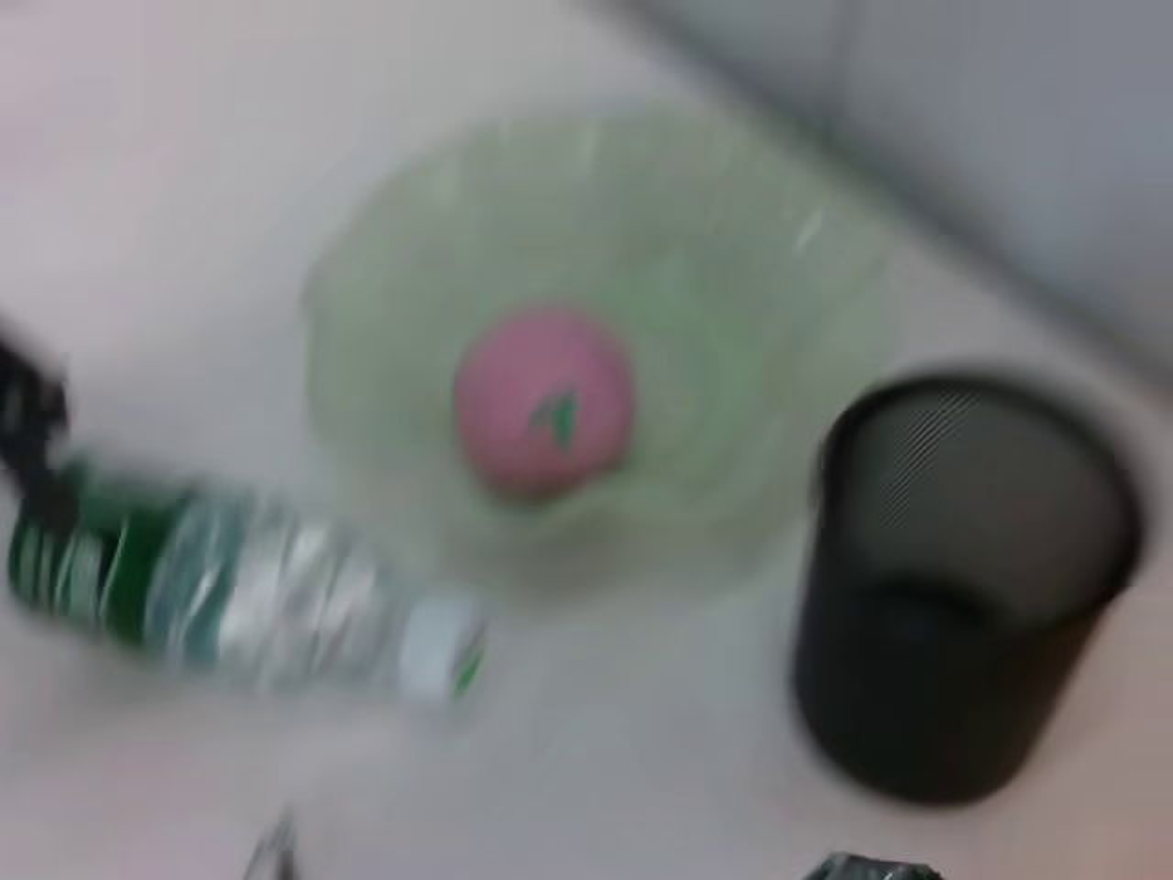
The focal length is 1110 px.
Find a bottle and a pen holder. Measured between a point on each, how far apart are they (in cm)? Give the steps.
Bottle: pixel (241, 587), depth ≈ 34.7 cm
Pen holder: pixel (968, 587), depth ≈ 34.1 cm
Difference in the image plane ≈ 22.4 cm
Depth difference = 34.7 − 34.1 = 0.6 cm
Distance = √(difference in the image plane² + depth difference²) = √(22.4² + 0.6²) = 22.4 cm
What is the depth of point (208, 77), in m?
0.63
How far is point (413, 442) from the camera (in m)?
0.41
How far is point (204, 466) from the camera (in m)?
0.45
